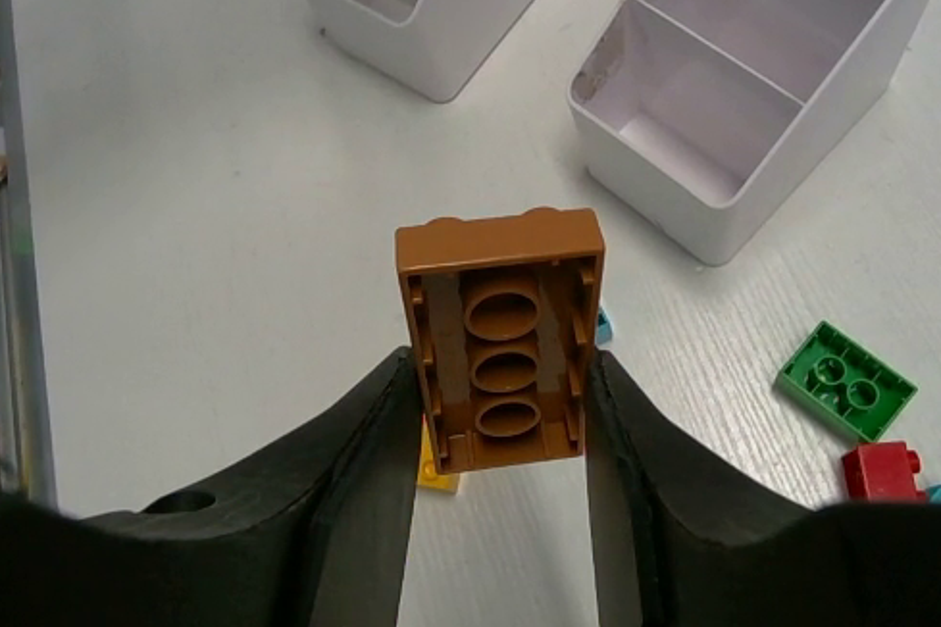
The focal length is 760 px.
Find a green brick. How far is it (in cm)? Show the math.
Location: (841, 383)
Endpoints: (797, 352), (892, 420)
Size in pixels = √((892 - 797)² + (420 - 352)²) = 117 px
Real size ≈ 4.8 cm
Depth = focal length · real size / size in pixels = 760 · 4.8 / 117 = 31.2 cm
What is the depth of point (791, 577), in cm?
4.0
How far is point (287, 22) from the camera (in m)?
0.477
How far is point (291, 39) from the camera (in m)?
0.471
